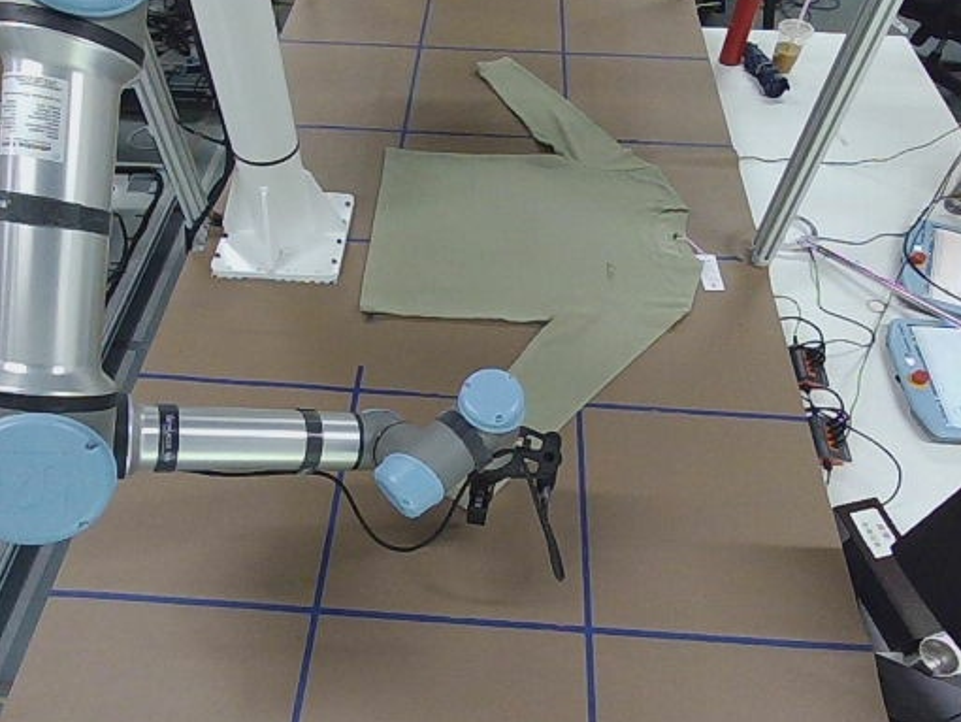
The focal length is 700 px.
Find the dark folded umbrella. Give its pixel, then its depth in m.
(756, 61), 2.041 m
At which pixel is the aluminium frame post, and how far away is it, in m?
(877, 16), 1.027 m
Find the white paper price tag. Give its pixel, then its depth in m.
(711, 276), 1.422 m
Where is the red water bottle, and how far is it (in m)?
(747, 8), 1.945 m
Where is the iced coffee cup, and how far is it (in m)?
(794, 34), 2.007 m
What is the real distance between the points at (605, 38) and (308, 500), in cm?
163.2
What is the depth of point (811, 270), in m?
1.580
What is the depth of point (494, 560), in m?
1.066
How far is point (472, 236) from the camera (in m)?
1.493
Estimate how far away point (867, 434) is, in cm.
132.7
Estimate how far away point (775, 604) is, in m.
1.029
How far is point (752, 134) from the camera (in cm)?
188.3
